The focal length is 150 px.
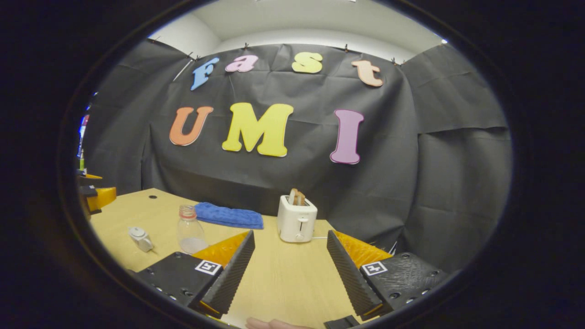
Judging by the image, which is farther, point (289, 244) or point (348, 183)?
point (348, 183)

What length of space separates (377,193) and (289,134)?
0.571 meters

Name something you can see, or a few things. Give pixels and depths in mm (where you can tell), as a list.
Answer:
- teapot (140, 239)
- bottle (189, 231): 184 mm

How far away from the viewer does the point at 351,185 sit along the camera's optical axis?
0.703 metres

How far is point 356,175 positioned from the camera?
2.266 feet

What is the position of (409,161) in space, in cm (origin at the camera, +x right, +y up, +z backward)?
(59.2, 3.7, -57.5)

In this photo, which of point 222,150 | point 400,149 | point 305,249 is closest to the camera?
point 305,249

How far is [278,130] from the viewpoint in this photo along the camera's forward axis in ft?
2.396

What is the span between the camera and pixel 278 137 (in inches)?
28.73

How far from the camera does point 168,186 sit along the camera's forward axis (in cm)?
75.6

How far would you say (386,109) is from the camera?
2.079 feet

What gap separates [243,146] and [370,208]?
0.762 metres

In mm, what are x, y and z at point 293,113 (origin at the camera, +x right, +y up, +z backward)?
(-2, 329, -727)

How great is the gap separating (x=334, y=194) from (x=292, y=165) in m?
0.281

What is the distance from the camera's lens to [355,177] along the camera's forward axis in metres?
0.693

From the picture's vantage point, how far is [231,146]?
746 mm

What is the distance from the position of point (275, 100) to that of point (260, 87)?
6.36 inches
